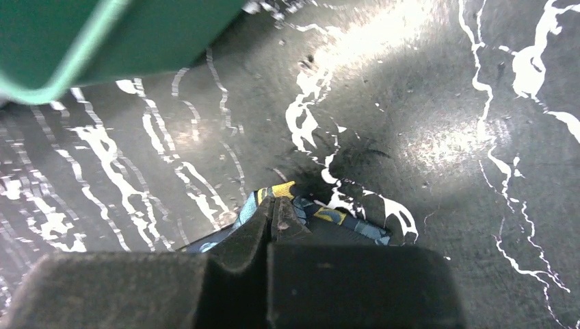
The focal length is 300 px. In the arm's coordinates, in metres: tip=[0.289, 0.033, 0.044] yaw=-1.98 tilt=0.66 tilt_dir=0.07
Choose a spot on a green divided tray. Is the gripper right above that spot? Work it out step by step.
Green divided tray: at (152, 35)
Spot straight below the gripper: (294, 181)
Offset right in the picture ≈ -0.040 m
Offset up in the picture ≈ 0.077 m
Picture right, in the arm's axes = (cos(yaw), sin(yaw)) = (cos(-1.98), sin(-1.98)) = (-0.398, -0.917)
Picture up, in the arm's axes = (-sin(yaw), cos(yaw)) = (0.917, -0.398)
Move = offset right × picture right + offset up × picture up = -0.040 × (-0.398, -0.917) + 0.077 × (0.917, -0.398) = (0.087, 0.006) m
Target = tip + move = (0.289, 0.033) + (0.087, 0.006) = (0.376, 0.039) m
Distance to move = √(0.087² + 0.006²) = 0.087 m
Lined up (within 0.02 m)? 0.087 ≥ 0.02, so no
